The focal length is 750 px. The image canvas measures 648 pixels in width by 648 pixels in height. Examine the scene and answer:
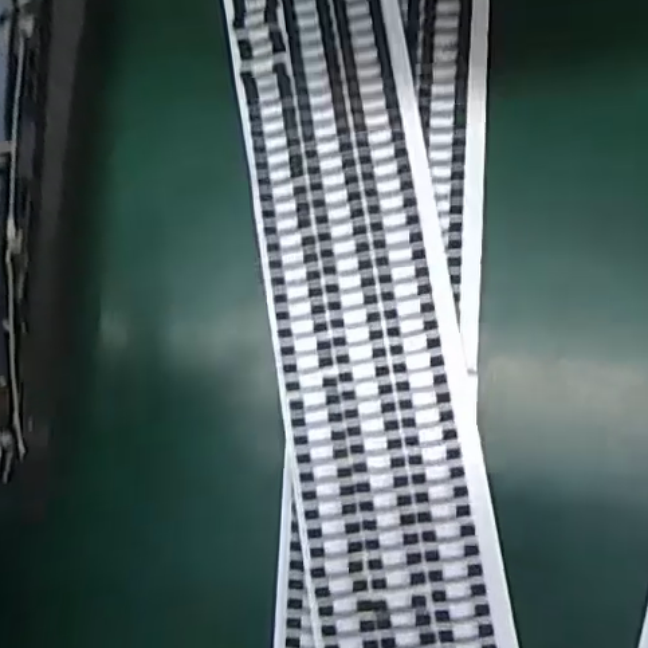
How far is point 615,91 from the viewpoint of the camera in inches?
11.31

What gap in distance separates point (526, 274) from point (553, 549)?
10.1 cm

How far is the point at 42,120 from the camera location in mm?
305

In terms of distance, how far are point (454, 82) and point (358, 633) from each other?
215 millimetres

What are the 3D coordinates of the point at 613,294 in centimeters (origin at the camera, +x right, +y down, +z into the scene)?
(10.9, -1.1, 27.4)

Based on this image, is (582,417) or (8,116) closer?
(582,417)

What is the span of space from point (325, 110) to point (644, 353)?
6.13 inches

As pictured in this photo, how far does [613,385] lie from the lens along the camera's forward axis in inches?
10.54

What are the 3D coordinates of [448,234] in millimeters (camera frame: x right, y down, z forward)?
(49, -35, 287)

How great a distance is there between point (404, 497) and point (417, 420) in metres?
0.028

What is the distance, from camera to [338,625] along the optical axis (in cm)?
27.2

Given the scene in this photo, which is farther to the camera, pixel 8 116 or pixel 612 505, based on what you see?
pixel 8 116

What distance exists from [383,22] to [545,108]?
7.5 cm

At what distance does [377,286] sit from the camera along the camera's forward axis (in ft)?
0.941

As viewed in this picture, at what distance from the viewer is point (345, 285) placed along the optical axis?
0.948ft

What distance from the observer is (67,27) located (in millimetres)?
313

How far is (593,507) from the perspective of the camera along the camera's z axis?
26.3cm

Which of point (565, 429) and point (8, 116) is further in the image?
point (8, 116)

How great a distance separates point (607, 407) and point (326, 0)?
19.7 centimetres

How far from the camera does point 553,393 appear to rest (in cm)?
27.2

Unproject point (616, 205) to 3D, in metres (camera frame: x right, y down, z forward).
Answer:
(0.112, -0.045, 0.279)
